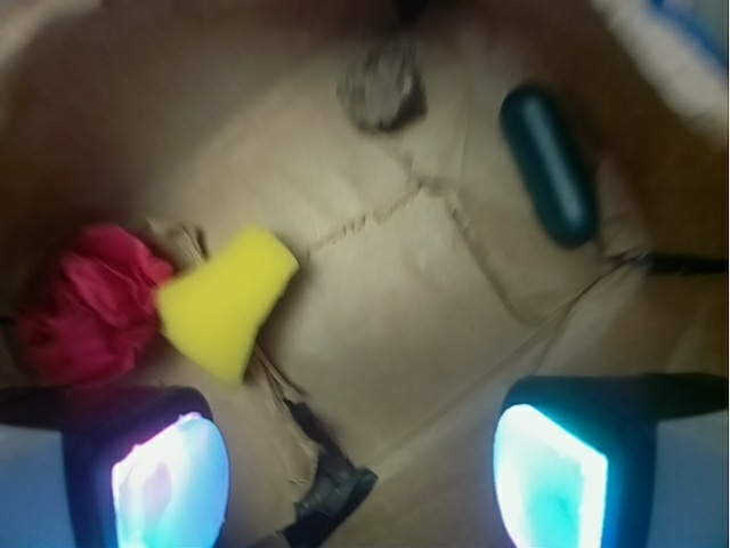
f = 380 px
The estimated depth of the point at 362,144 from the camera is 17cm.
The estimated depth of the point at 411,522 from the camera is 16cm.
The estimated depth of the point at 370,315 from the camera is 17cm.
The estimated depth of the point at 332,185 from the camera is 17cm.
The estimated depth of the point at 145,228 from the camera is 16cm.
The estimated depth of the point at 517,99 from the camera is 16cm.
